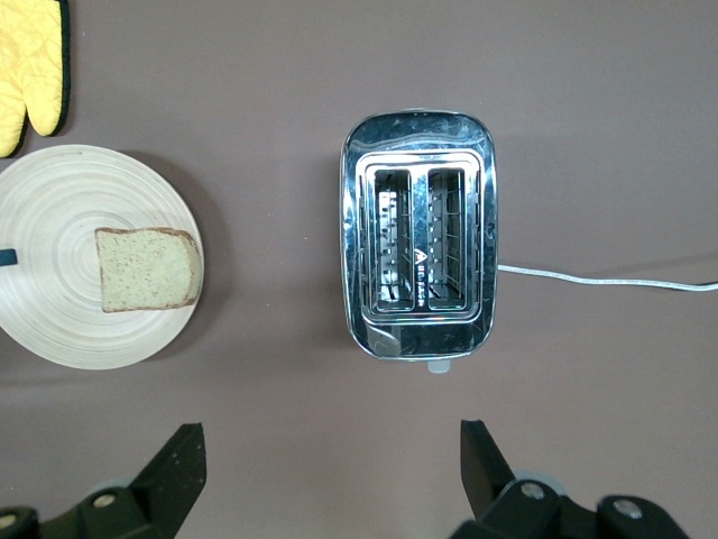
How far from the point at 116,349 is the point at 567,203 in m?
0.665

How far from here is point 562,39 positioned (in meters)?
0.572

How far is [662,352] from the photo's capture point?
2.048 feet

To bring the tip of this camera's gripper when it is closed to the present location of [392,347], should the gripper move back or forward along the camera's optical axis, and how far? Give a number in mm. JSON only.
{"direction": "forward", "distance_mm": 278}

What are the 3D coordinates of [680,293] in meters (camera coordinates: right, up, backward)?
(0.454, -0.032, -0.612)

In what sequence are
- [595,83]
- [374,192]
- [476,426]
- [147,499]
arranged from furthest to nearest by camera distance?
[595,83] → [374,192] → [476,426] → [147,499]

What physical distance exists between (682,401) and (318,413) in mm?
539

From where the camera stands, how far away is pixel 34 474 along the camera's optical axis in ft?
2.197

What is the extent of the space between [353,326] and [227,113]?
1.174ft

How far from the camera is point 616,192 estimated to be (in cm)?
59.6

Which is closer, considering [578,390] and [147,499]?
[147,499]

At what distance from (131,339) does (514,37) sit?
66.8 cm

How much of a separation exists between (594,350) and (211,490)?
2.013 feet

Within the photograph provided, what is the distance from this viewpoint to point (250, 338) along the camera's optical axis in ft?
2.081

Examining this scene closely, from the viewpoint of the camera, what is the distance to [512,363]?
2.071 ft

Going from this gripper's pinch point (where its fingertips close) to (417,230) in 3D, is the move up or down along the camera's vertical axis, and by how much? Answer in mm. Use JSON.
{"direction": "up", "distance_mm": 100}

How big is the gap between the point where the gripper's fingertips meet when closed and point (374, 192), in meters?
0.297

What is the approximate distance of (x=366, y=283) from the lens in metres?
0.436

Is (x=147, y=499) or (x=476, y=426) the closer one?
(x=147, y=499)

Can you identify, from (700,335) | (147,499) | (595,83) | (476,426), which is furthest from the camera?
(700,335)

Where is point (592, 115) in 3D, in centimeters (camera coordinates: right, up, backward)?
(31.4, 21.2, -58.4)

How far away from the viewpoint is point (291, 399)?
0.645m

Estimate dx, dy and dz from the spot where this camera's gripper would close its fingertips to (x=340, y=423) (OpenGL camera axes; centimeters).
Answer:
(-2.1, -16.8, -48.5)

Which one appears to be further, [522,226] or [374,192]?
[522,226]

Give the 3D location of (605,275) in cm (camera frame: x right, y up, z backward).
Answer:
(34.5, -0.6, -61.1)

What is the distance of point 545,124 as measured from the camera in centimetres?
58.7

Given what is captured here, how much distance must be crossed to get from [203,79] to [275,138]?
0.412ft
